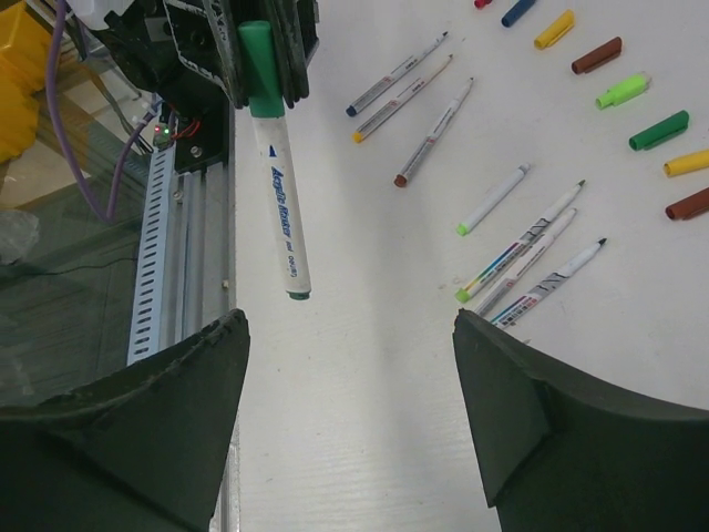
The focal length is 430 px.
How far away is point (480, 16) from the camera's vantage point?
445 mm

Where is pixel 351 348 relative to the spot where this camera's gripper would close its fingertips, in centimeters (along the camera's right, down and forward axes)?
(-0.2, 4.6, 19.8)

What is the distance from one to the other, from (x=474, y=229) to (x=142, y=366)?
0.300 metres

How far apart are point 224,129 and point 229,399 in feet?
1.458

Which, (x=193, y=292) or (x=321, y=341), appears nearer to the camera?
(x=321, y=341)

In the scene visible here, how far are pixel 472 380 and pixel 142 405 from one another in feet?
0.295

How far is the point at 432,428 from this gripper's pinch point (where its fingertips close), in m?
0.189

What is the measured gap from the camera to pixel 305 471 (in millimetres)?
321

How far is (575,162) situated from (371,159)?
0.179 meters

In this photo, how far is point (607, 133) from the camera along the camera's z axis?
34.6 centimetres

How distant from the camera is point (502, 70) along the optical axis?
1.336 ft

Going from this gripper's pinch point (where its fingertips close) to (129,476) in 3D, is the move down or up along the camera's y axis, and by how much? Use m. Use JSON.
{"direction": "down", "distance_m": 0.017}

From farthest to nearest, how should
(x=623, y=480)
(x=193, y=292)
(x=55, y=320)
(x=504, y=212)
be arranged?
1. (x=55, y=320)
2. (x=193, y=292)
3. (x=504, y=212)
4. (x=623, y=480)

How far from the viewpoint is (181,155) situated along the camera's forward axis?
512mm

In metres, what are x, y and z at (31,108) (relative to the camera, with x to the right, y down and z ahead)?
(-0.509, -0.252, 0.669)

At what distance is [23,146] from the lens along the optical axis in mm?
661

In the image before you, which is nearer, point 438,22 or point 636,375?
point 636,375

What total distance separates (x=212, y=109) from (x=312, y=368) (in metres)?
0.354

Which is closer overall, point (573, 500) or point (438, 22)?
point (573, 500)

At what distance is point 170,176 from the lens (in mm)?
517

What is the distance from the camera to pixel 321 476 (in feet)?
1.037

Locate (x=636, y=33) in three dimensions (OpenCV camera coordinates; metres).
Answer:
(0.246, -0.206, 0.374)

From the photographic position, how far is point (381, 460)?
306mm

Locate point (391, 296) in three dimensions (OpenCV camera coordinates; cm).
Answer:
(2.9, 2.2, 35.4)

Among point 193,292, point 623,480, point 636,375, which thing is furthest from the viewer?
point 193,292

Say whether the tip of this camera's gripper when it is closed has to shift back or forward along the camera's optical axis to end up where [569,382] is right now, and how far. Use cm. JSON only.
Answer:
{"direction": "back", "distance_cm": 6.4}
